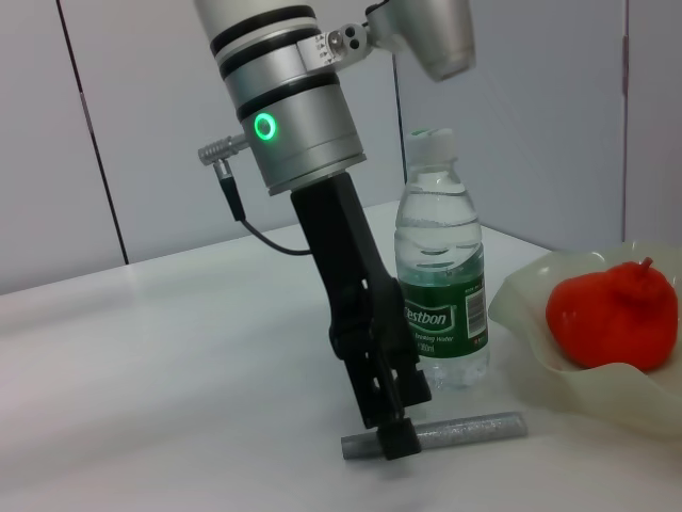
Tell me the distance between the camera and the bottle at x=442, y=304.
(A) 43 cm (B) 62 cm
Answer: (A)
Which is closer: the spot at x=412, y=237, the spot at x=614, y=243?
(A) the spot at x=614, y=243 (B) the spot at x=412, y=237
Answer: (B)
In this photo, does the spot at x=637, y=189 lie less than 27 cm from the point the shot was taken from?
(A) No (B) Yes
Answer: (A)
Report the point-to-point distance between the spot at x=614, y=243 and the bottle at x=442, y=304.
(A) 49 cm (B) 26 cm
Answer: (B)
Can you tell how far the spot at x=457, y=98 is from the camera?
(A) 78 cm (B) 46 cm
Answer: (A)
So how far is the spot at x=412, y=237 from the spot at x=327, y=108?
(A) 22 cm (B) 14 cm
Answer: (B)
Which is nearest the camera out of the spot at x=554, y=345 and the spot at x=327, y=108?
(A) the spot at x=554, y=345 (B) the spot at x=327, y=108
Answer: (B)
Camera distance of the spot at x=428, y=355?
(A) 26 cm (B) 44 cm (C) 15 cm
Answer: (B)
